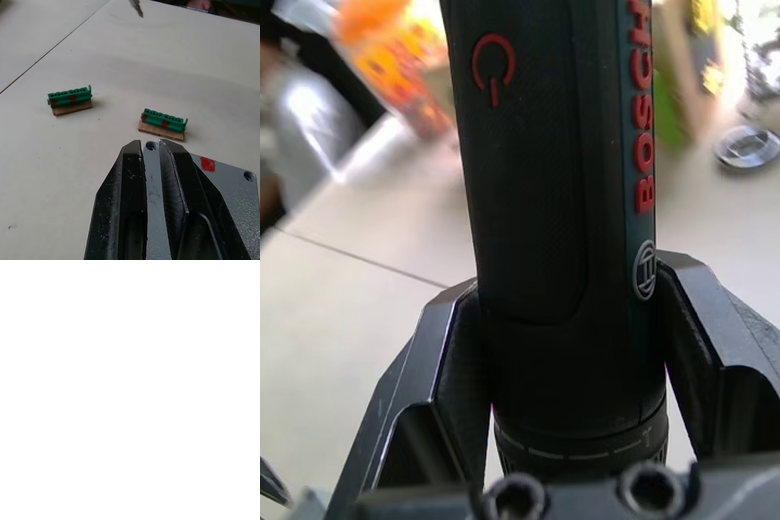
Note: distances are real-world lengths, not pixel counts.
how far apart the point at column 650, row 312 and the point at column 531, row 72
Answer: The distance is about 1.7 in.
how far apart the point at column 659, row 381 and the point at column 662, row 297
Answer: The distance is about 0.7 in.
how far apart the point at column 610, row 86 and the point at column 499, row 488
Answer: The distance is about 2.2 in.
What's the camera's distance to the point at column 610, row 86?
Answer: It's about 2.4 in away.
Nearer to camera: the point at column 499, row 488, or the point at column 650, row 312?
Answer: The point at column 499, row 488 is in front.
